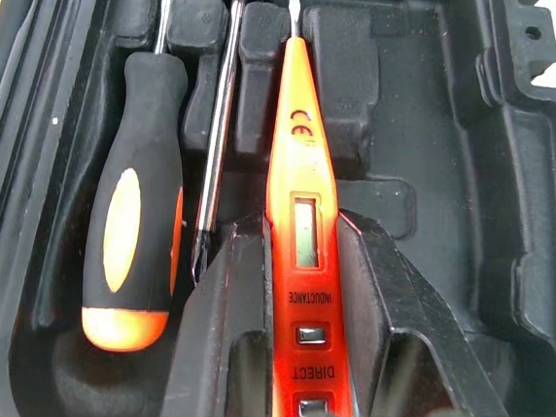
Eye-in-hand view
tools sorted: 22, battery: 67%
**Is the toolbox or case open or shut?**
The case is open, with its inside in view.

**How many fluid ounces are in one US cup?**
8 fluid ounces

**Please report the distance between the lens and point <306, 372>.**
3.1 inches

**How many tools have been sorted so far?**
22 tools

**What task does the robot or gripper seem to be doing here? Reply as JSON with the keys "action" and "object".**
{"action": "picking up or putting away", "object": "orange-red voltage tester"}

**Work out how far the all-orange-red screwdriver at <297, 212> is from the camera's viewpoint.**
3.5 inches

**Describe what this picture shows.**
A dark gripper is around an orange-red electrical tester in a black molded tool case, beside a black and orange screwdriver and a thin metal shaft.

